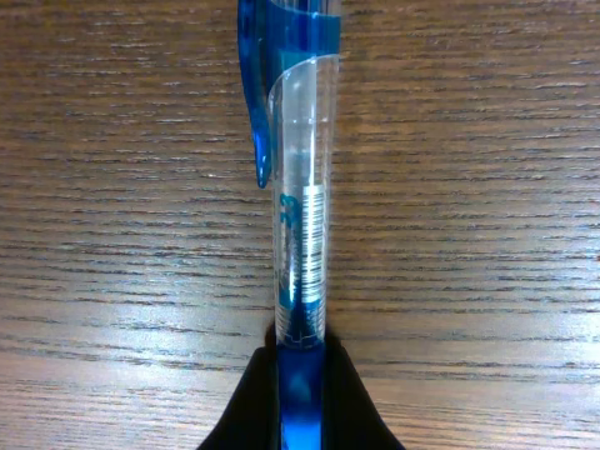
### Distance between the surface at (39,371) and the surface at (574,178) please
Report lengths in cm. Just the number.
13.5

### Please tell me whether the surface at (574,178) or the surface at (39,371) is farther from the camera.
surface at (39,371)

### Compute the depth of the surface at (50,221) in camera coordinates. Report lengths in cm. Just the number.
9.0

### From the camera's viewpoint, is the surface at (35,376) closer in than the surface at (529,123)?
no

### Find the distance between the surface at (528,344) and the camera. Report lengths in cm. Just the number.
8.6

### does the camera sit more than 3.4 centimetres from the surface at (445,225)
yes

